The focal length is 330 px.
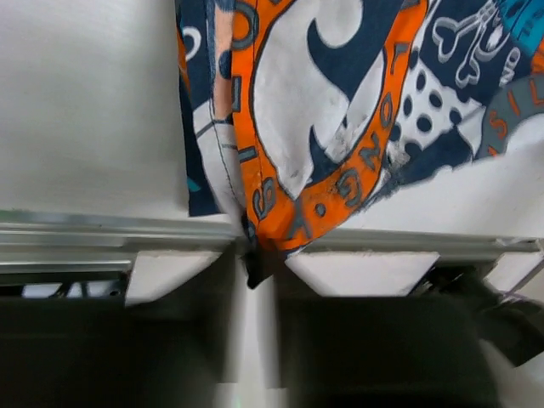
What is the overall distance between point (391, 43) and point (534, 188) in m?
0.40

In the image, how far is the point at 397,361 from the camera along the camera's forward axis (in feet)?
0.15

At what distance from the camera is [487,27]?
244mm

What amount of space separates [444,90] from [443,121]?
0.100ft

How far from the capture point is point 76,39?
15.8 cm

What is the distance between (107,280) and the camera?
0.825 feet

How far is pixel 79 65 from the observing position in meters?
0.17

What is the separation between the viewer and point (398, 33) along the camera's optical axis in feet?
0.70

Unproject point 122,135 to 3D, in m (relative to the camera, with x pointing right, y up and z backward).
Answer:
(-0.084, 0.042, -0.195)

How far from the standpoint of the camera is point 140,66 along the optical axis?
0.579 ft

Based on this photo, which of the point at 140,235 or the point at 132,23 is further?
the point at 140,235

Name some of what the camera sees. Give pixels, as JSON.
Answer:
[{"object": "shorts", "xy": [331, 127]}]

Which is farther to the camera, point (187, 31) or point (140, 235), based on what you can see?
point (140, 235)

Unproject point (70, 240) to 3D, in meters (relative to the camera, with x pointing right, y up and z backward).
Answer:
(-0.133, -0.023, -0.225)

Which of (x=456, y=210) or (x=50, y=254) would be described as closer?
(x=50, y=254)

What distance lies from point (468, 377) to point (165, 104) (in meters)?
0.20

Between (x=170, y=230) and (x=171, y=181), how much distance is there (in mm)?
45

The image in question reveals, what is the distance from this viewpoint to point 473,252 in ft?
1.75
